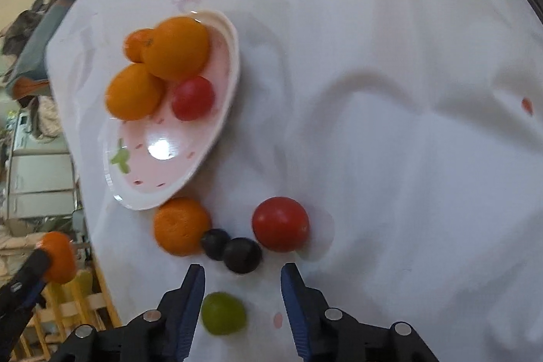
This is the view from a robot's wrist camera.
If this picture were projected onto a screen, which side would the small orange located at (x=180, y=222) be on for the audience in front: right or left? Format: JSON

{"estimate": "left"}

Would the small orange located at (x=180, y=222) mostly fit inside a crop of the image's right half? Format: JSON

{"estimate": "no"}

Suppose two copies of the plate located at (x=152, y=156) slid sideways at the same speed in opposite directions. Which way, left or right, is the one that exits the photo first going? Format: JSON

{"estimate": "left"}

